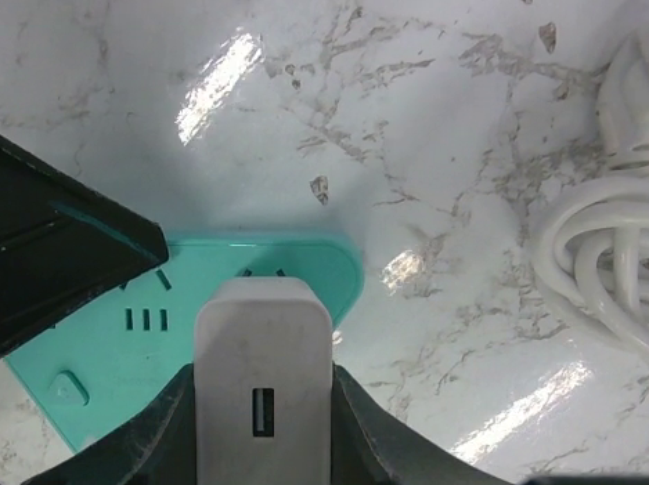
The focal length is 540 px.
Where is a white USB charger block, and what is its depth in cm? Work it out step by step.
Pixel: (263, 335)
Edges: (195, 400), (330, 400)
Size in the image = 330 − 195 = 135 px
Physical size ≈ 3.1 cm
Distance from the camera = focal length × physical size ÷ size in the image = 540 × 3.1 ÷ 135 = 12.4 cm
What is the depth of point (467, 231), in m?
0.20
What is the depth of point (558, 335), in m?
0.21
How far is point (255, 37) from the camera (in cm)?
18.7
